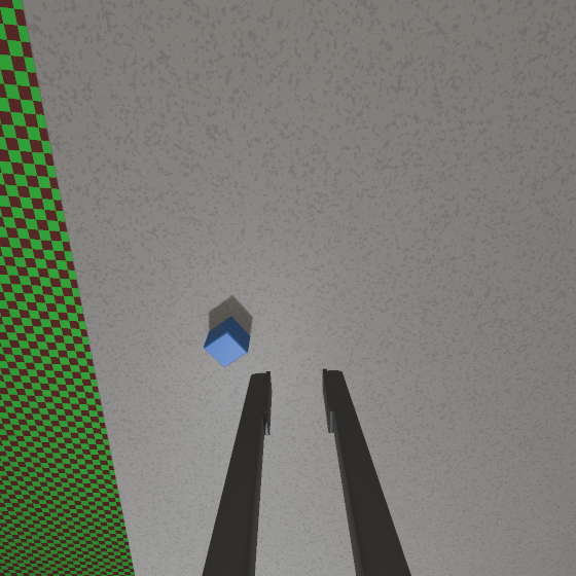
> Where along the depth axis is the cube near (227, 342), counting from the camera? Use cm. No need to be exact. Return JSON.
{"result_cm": 33}
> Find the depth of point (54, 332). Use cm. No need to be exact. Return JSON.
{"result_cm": 118}
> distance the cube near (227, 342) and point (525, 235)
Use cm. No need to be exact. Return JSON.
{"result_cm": 30}
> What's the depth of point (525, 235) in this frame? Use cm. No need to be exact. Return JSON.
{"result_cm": 32}
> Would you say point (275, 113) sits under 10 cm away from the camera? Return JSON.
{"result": false}
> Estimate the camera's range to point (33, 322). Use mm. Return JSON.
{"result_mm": 1156}
